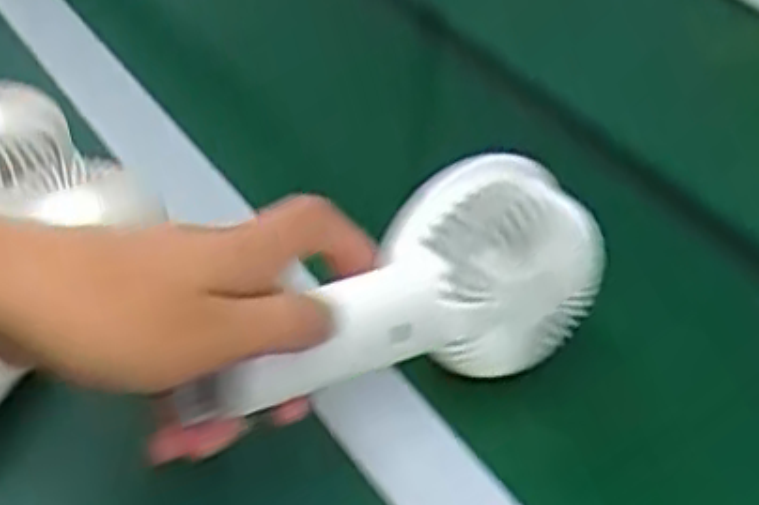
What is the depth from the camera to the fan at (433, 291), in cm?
41.9
